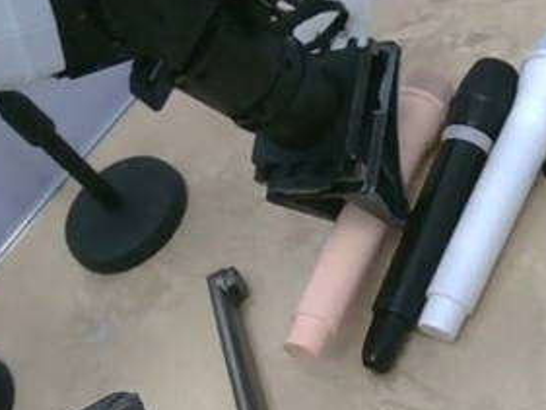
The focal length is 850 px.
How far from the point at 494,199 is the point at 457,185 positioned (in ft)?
0.098

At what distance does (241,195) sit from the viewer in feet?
2.229

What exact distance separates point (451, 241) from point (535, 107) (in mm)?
108

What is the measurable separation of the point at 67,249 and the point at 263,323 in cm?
21.8

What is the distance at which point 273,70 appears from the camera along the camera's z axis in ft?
1.504

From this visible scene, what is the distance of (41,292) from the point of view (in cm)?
71.8

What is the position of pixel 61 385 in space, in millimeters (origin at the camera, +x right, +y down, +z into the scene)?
(-158, 137, 648)

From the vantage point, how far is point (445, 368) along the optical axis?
512mm

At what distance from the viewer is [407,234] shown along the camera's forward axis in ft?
1.806

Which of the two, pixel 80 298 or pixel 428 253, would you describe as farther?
pixel 80 298

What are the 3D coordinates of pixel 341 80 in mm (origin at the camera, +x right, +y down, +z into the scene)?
(41, -72, 507)

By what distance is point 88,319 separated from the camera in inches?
26.62

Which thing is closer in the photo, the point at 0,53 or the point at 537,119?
the point at 0,53

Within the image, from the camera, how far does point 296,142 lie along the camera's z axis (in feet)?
1.645

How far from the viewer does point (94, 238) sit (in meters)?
0.703

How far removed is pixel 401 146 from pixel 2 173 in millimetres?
408

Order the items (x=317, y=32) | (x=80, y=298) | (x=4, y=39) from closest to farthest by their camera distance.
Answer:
(x=4, y=39), (x=317, y=32), (x=80, y=298)

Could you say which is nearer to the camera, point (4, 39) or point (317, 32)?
point (4, 39)

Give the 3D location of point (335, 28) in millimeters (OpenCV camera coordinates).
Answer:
(39, -104, 520)

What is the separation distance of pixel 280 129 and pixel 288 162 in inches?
1.39

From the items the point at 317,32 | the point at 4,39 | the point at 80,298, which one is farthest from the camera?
the point at 80,298

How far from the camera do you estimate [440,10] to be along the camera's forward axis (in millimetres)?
702

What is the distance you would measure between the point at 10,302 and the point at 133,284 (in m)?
0.122
